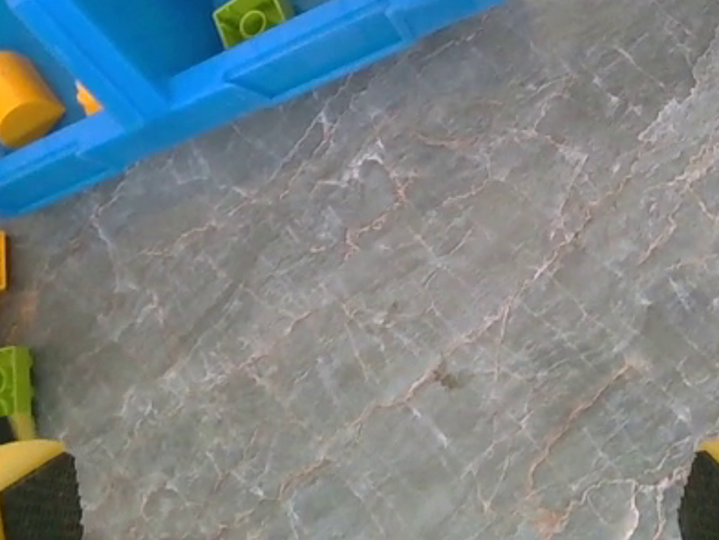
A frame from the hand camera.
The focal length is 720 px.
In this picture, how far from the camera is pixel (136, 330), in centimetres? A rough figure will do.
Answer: 36 centimetres.
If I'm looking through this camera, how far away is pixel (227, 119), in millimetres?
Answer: 318 millimetres.
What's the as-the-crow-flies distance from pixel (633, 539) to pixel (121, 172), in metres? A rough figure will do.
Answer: 0.29 metres.
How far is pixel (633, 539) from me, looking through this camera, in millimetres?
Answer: 266 millimetres.
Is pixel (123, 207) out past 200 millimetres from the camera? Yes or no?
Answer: Yes.
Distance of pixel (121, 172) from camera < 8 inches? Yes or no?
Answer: No.
